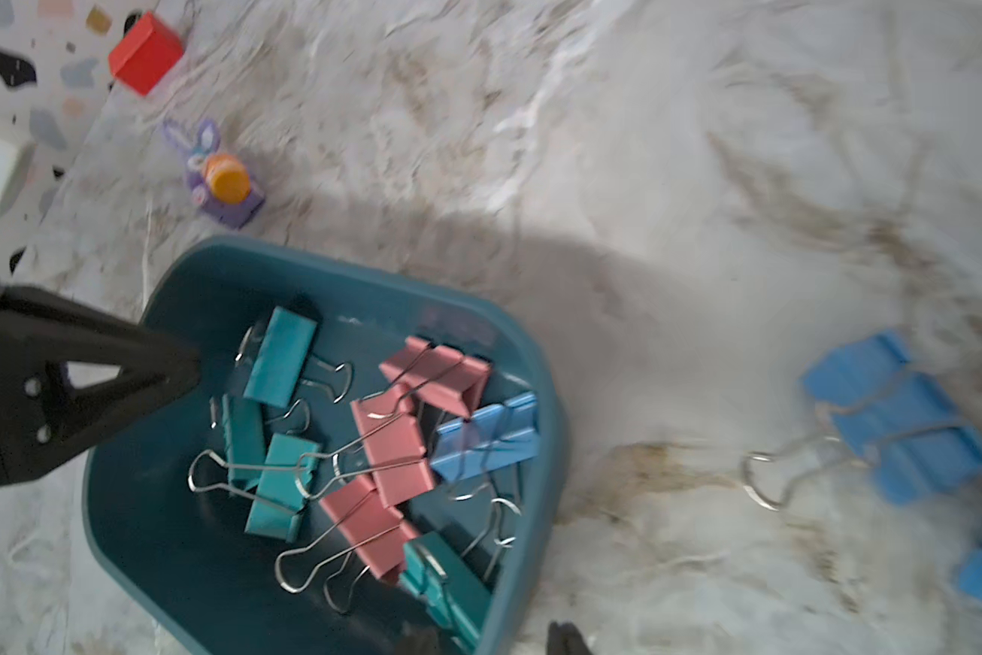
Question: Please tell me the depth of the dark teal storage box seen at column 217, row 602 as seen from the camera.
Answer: ~24.4 centimeters

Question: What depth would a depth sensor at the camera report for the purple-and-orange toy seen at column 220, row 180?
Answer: ~33.0 centimeters

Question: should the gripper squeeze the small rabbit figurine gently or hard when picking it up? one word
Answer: Gently

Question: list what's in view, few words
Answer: Binder clips, teal bin, bunny figurine, red block, black gripper finger

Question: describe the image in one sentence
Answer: A wrist-camera view of a marbled surface with an open bin of colored binder clips, more blue clips outside it on the right, and a small bunny figure and red block at upper left.

